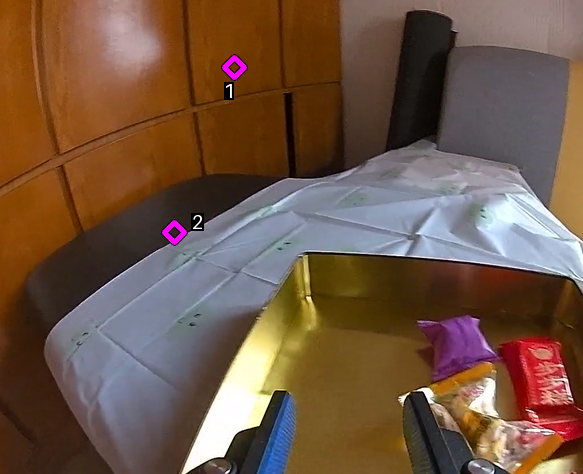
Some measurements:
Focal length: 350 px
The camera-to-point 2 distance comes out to 0.572 m.
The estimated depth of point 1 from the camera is 0.959 m.
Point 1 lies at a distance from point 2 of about 0.629 m.
